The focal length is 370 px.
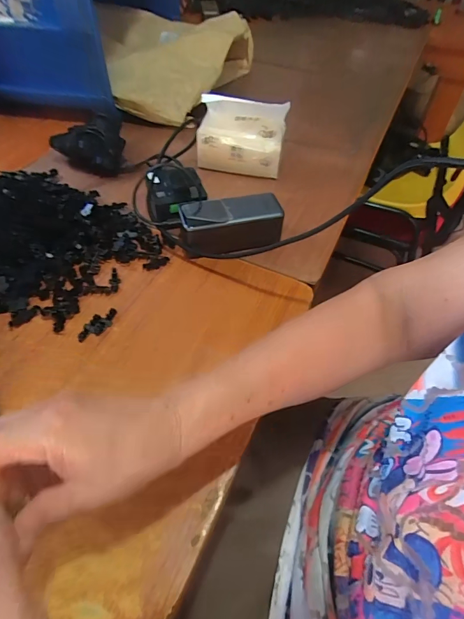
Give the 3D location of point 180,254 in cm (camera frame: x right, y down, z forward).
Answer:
(-6.7, -7.3, 47.6)

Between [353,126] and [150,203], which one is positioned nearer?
[150,203]

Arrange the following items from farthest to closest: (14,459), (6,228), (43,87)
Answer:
(43,87) > (6,228) > (14,459)

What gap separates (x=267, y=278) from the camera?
17.88 inches

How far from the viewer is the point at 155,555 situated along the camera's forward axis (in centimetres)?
28.8

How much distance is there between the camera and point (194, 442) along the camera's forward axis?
0.841 ft

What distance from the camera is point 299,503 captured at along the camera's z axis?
39.1cm

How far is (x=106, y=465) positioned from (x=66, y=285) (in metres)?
0.27

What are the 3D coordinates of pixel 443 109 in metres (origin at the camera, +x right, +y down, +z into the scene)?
(0.778, -0.735, 1.293)

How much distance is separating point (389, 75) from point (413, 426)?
109.7 centimetres

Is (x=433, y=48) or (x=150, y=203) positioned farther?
(x=433, y=48)

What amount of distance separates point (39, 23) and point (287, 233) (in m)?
0.53

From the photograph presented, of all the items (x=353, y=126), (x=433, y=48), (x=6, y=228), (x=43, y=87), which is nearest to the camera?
(x=6, y=228)

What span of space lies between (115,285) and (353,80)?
0.95 metres

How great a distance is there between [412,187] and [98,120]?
826 mm

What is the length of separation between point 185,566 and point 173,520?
0.03 m

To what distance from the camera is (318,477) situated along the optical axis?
0.40 m

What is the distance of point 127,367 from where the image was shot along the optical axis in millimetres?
382

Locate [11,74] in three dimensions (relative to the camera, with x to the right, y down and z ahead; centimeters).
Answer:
(-38.3, -40.9, 62.4)

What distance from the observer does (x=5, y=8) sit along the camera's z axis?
56.9 cm

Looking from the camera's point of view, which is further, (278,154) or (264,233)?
(278,154)

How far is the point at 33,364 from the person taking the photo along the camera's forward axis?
38.1 centimetres

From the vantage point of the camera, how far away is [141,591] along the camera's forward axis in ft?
0.90
